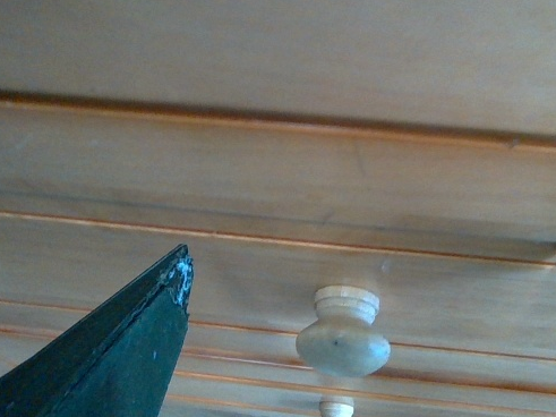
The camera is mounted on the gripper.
[request] Is the round knob @ 340,346 more than 5 centimetres wide, edge to edge?
[reply] no
